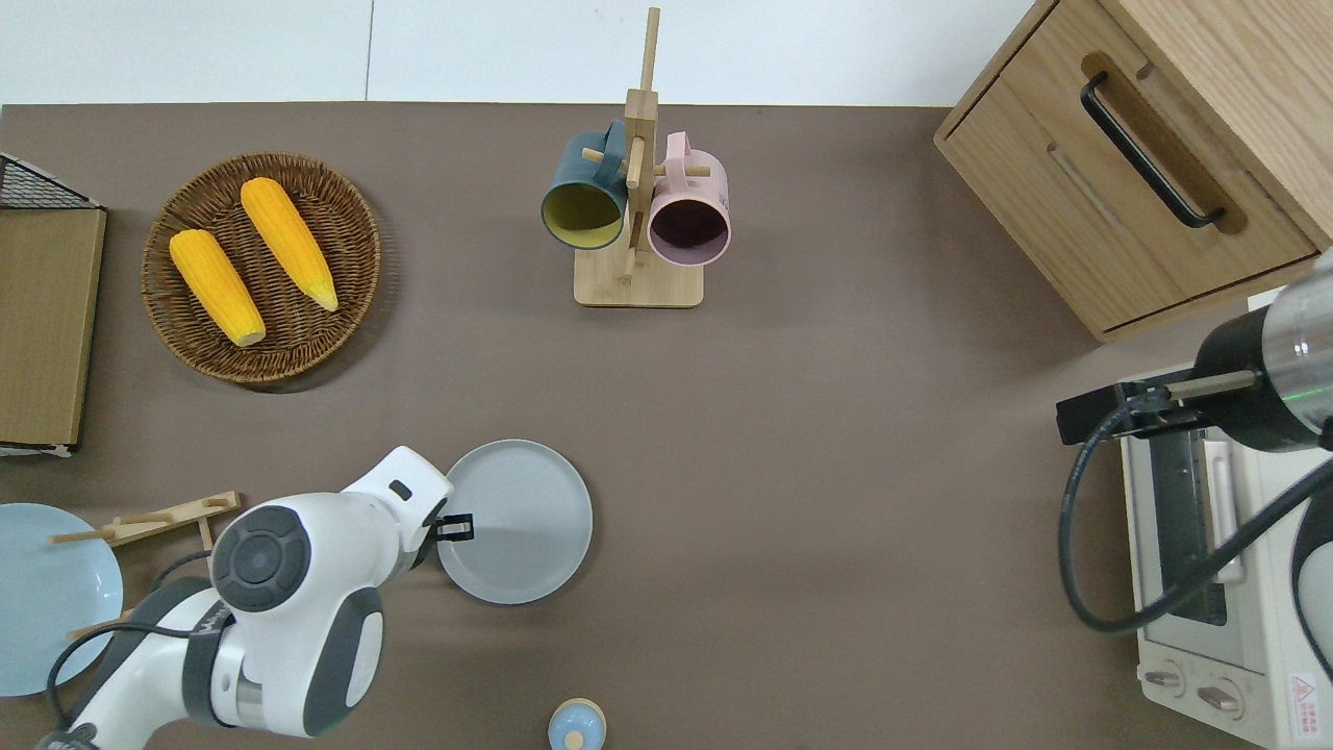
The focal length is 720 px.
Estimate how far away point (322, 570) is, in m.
0.50
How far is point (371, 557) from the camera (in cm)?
56.8
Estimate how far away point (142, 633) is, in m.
0.52
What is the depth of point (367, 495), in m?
0.62
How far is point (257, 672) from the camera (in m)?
0.50
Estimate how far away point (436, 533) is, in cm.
72.5
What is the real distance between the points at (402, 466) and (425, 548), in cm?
10.0
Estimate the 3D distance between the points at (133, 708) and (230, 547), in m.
0.13
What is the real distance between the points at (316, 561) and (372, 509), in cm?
10.2
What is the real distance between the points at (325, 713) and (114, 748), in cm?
12.7
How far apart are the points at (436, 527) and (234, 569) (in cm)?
24.9
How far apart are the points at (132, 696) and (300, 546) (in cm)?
15.7
